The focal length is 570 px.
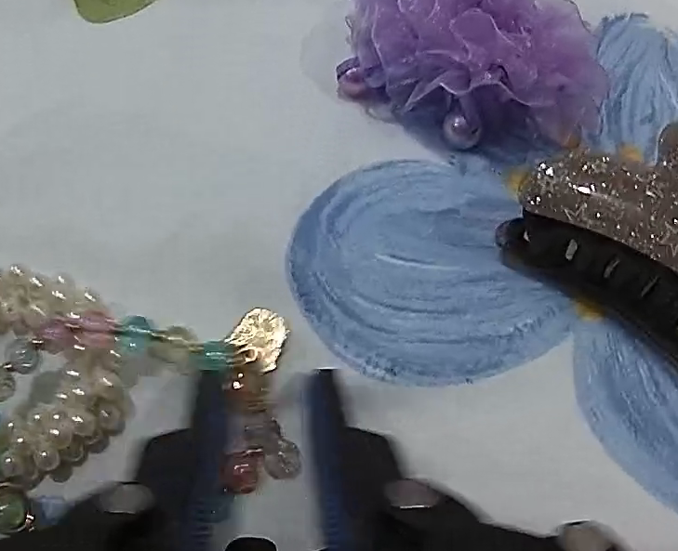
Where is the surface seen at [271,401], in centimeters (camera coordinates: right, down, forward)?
(-1.4, 2.7, 11.9)

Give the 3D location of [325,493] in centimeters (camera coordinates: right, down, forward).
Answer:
(-0.2, 3.6, 9.0)

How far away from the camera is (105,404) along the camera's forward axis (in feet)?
0.377

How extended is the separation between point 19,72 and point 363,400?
0.152 metres

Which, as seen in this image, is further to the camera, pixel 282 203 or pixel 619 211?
pixel 282 203

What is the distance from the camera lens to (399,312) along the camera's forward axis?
0.129 m

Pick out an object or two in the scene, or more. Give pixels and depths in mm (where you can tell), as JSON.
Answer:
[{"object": "purple ruffled scrunchie", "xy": [472, 49], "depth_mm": 143}, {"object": "pastel beaded strand", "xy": [147, 337]}, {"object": "pearl bracelet", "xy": [7, 365]}]

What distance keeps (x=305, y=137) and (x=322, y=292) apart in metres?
0.049

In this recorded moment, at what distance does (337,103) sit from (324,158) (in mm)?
22

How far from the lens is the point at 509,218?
14.3 cm

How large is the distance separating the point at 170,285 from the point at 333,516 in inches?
2.78

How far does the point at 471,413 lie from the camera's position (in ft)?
0.386

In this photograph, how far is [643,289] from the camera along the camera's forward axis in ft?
0.400

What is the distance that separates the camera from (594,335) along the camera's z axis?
12.6cm

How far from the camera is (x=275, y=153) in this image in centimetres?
15.2

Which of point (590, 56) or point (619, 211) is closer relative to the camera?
point (619, 211)

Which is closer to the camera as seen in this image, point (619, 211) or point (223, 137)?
point (619, 211)

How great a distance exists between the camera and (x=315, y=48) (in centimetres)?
17.3
